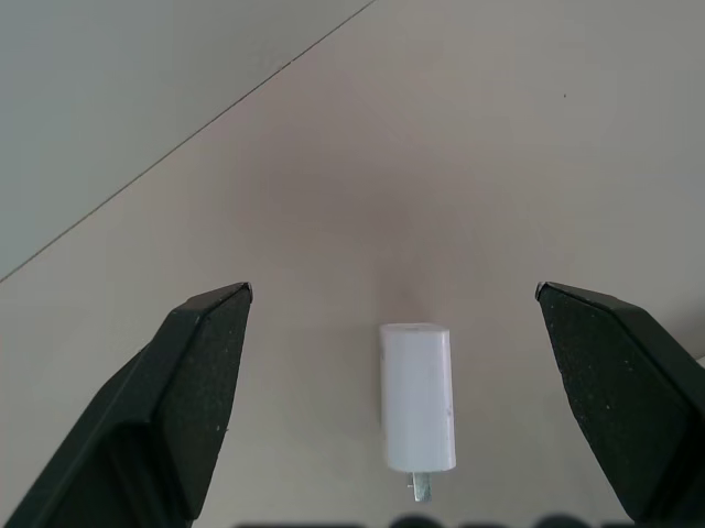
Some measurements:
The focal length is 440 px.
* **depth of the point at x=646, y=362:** 3 inches
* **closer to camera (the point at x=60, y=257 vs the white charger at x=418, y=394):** The white charger at x=418, y=394
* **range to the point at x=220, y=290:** 4 inches
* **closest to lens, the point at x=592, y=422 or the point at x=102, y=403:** The point at x=102, y=403
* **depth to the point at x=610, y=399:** 3 inches
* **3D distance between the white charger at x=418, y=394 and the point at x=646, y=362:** 3 inches
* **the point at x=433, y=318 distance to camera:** 6 inches
